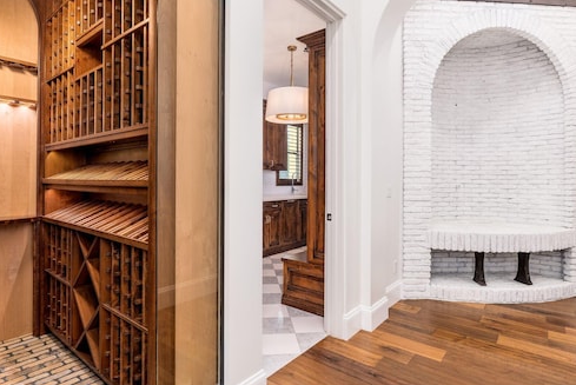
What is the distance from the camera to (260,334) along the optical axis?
1786 mm

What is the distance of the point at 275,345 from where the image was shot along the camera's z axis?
8.16ft

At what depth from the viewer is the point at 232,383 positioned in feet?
5.36

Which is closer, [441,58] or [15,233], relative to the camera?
[15,233]

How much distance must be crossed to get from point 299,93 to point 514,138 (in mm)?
2757

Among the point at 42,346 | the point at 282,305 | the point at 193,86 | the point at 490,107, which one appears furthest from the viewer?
the point at 490,107

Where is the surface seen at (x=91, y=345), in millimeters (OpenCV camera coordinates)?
(-1265, 975, 2043)

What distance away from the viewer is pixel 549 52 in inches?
145

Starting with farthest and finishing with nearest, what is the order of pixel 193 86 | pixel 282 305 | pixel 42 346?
pixel 282 305
pixel 42 346
pixel 193 86

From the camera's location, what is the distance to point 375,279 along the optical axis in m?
2.85

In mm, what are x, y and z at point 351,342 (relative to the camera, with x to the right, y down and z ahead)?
(470, 1126, 2546)

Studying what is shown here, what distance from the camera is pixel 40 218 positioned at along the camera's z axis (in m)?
2.37

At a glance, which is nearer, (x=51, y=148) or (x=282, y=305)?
(x=51, y=148)

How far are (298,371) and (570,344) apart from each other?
7.01 feet

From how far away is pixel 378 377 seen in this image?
2.11 meters

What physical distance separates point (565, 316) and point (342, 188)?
2531mm

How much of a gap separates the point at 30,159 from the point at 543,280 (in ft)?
16.9

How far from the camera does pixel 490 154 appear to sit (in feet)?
14.2

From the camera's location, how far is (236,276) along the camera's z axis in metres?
1.63

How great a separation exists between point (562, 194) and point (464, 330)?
2.26 metres

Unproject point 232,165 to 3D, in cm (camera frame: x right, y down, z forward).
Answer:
(-28, -14, 157)

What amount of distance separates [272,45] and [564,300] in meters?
4.50

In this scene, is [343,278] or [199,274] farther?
[343,278]
